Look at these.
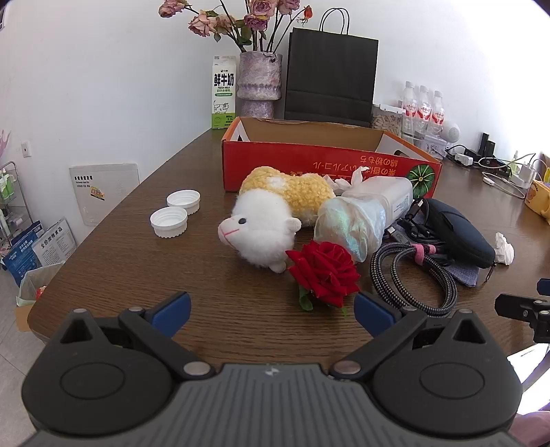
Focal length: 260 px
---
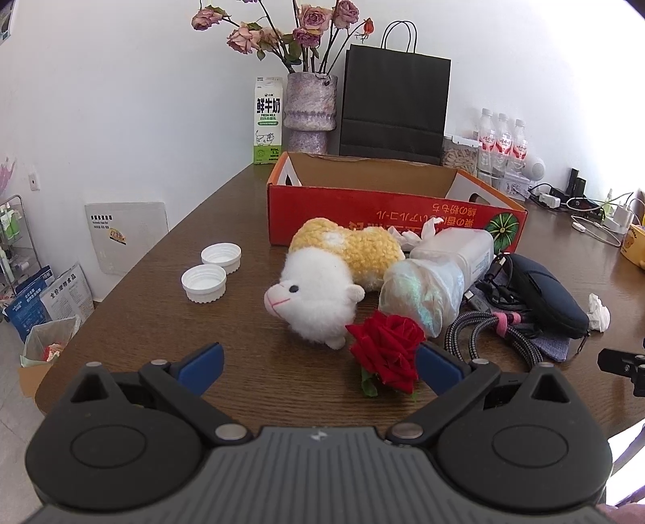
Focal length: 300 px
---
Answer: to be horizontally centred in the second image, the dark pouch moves left.
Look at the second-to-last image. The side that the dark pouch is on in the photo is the right.
